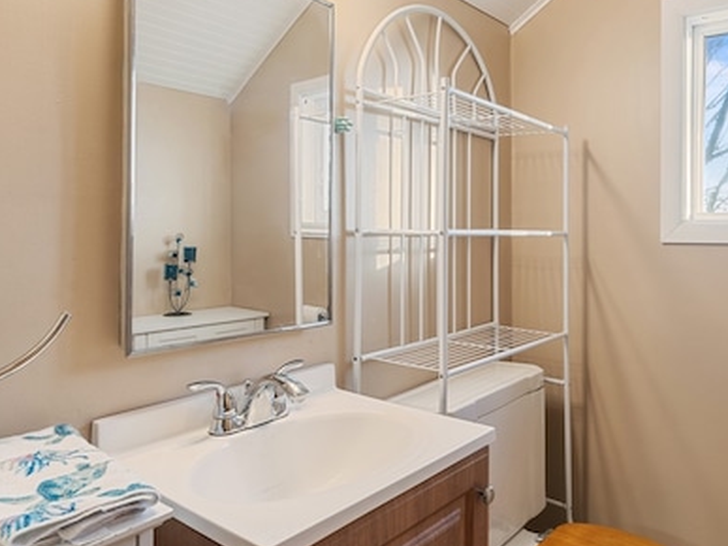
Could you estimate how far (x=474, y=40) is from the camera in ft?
6.00

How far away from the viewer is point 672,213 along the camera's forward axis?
1.59 meters

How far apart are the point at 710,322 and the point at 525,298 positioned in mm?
662

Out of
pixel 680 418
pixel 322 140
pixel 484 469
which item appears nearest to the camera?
pixel 484 469

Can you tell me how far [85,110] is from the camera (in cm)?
102

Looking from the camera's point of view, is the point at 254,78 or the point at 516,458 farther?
the point at 516,458

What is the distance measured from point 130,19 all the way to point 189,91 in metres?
0.16

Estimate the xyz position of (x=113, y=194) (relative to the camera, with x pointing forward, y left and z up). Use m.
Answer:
(1.06, 0.45, 0.15)

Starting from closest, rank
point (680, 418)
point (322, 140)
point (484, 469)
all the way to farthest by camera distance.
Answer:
point (484, 469) → point (322, 140) → point (680, 418)

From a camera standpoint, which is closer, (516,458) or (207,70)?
(207,70)

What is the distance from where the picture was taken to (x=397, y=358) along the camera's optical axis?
5.23ft

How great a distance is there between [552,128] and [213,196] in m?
1.11

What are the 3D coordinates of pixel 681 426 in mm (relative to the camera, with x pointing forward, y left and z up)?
(1644, -1030, -496)

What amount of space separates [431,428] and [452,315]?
74cm

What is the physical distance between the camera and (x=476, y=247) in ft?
6.30

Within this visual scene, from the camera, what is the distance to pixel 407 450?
3.45ft

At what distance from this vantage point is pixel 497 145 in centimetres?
194

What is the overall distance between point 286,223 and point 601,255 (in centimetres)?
110

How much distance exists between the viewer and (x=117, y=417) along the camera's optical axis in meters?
1.08

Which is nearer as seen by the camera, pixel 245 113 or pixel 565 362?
pixel 245 113

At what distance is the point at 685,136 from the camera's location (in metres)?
1.57

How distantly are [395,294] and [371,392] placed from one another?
28cm

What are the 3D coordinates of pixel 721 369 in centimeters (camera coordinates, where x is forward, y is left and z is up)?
(154, -111, -30)
